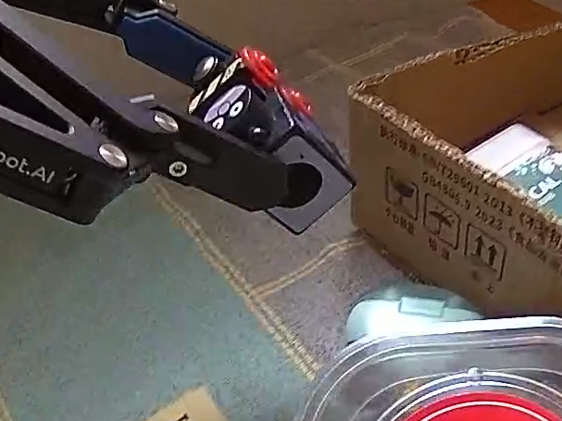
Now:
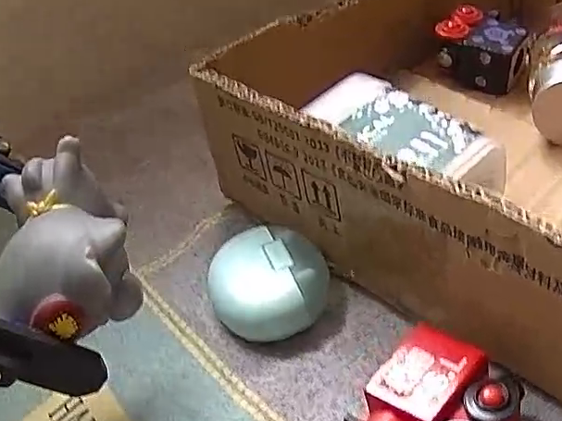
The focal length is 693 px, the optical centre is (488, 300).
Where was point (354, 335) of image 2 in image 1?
hidden
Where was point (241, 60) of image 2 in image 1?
[399, 89]
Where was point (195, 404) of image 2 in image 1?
out of view
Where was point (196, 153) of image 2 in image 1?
hidden
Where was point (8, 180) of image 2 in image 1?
moved
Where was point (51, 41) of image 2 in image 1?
hidden
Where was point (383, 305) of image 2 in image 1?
hidden
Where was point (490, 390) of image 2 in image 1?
out of view
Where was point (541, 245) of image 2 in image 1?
out of view
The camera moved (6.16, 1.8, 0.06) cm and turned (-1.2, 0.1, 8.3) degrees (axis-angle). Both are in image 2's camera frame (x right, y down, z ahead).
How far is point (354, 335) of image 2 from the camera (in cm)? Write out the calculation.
Match in image 1: hidden, so can't triangulate
Depth ≈ 28.0 cm
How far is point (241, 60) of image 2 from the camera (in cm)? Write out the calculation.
Match in image 1: (399, 89)
Lens distortion: too large to triangulate
Depth ≈ 29.9 cm
